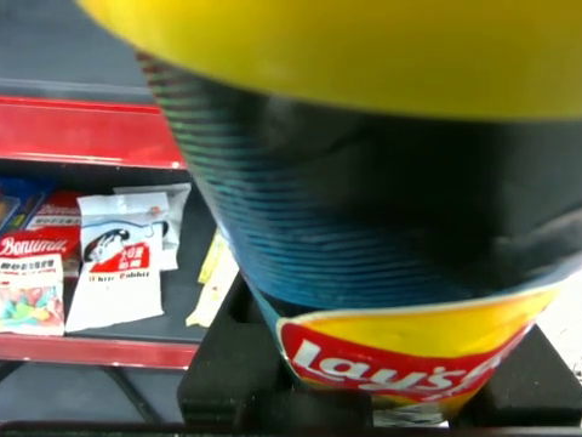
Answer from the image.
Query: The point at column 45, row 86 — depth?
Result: 10.5 in
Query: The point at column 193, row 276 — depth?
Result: 26.0 in
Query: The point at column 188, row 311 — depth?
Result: 24.6 in
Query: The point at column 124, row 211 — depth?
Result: 27.0 in
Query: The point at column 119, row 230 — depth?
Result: 26.2 in
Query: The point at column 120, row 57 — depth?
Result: 11.5 in
